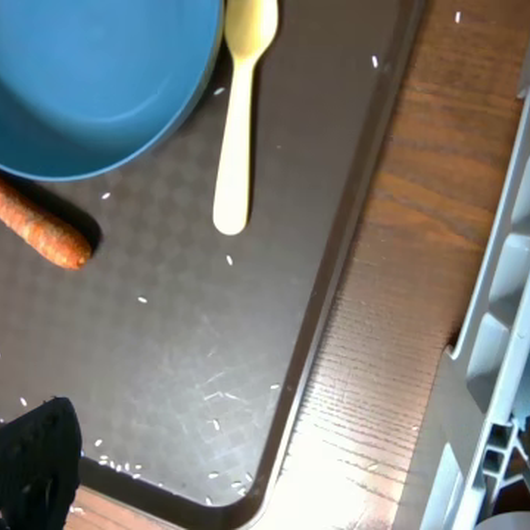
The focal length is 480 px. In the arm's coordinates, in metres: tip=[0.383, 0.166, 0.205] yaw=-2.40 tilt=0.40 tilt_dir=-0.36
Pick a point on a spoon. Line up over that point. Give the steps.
Spoon: pixel (251, 24)
Spot straight below the gripper: (358, 293)
Gap right in the image ≈ -0.066 m
Gap up in the image ≈ 0.163 m
Image right, in the arm's axes = (cos(yaw), sin(yaw)) = (cos(-2.40), sin(-2.40)) = (-0.737, -0.675)
Image up, in the arm's axes = (-sin(yaw), cos(yaw)) = (0.675, -0.737)
Move = gap right × image right + gap up × image up = -0.066 × (-0.737, -0.675) + 0.163 × (0.675, -0.737) = (0.159, -0.076) m
Target = tip + move = (0.383, 0.166) + (0.159, -0.076) = (0.542, 0.090) m
Distance to move = √(0.159² + (-0.076)²) = 0.176 m
Lined up already (within 0.02 m)? 0.176 ≥ 0.02, so no
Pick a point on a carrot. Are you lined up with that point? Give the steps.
Carrot: pixel (49, 234)
Spot straight below the gripper: (358, 293)
Gap right in the image ≈ -0.199 m
Gap up in the image ≈ 0.036 m
Image right, in the arm's axes = (cos(yaw), sin(yaw)) = (cos(-2.40), sin(-2.40)) = (-0.737, -0.675)
Image up, in the arm's axes = (-sin(yaw), cos(yaw)) = (0.675, -0.737)
Move = gap right × image right + gap up × image up = -0.199 × (-0.737, -0.675) + 0.036 × (0.675, -0.737) = (0.171, 0.108) m
Target = tip + move = (0.383, 0.166) + (0.171, 0.108) = (0.554, 0.274) m
Distance to move = √(0.171² + 0.108²) = 0.202 m
Lined up (within 0.02 m)? 0.202 ≥ 0.02, so no
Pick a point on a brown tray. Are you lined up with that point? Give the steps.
Brown tray: pixel (178, 362)
Spot straight below the gripper: (358, 293)
Gap right in the image ≈ -0.122 m
Gap up in the image ≈ -0.052 m
Image right, in the arm's axes = (cos(yaw), sin(yaw)) = (cos(-2.40), sin(-2.40)) = (-0.737, -0.675)
Image up, in the arm's axes = (-sin(yaw), cos(yaw)) = (0.675, -0.737)
Move = gap right × image right + gap up × image up = -0.122 × (-0.737, -0.675) + (-0.052) × (0.675, -0.737) = (0.055, 0.121) m
Target = tip + move = (0.383, 0.166) + (0.055, 0.121) = (0.438, 0.287) m
Distance to move = √(0.055² + 0.121²) = 0.133 m
Lined up (within 0.02 m)? 0.133 ≥ 0.02, so no
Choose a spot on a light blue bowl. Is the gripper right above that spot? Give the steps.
Light blue bowl: pixel (65, 80)
Spot straight below the gripper: (358, 293)
Gap right in the image ≈ -0.199 m
Gap up in the image ≈ 0.140 m
Image right, in the arm's axes = (cos(yaw), sin(yaw)) = (cos(-2.40), sin(-2.40)) = (-0.737, -0.675)
Image up, in the arm's axes = (-sin(yaw), cos(yaw)) = (0.675, -0.737)
Move = gap right × image right + gap up × image up = -0.199 × (-0.737, -0.675) + 0.140 × (0.675, -0.737) = (0.241, 0.031) m
Target = tip + move = (0.383, 0.166) + (0.241, 0.031) = (0.624, 0.197) m
Distance to move = √(0.241² + 0.031²) = 0.243 m
Lined up (within 0.02 m)? 0.243 ≥ 0.02, so no
